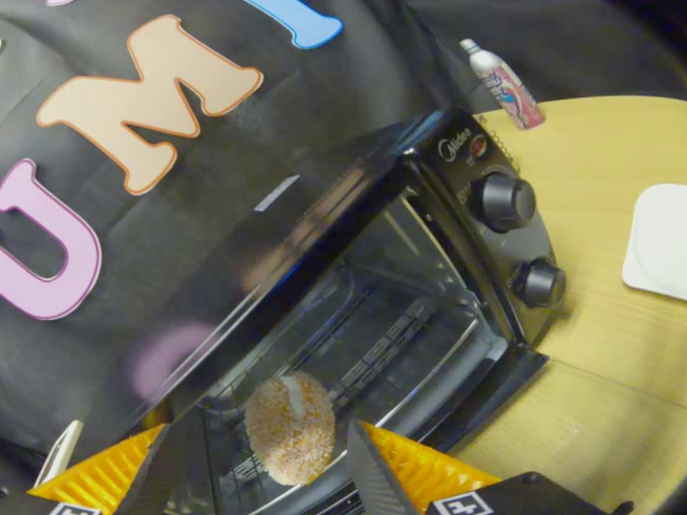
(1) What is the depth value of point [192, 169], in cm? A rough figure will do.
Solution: approx. 54 centimeters
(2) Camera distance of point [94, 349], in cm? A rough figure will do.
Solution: approx. 51 centimeters
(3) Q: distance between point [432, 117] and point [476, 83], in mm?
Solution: approx. 861 millimeters
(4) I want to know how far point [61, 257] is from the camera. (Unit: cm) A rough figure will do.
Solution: approx. 46 centimeters
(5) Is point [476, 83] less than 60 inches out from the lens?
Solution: yes
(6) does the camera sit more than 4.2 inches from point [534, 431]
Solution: yes
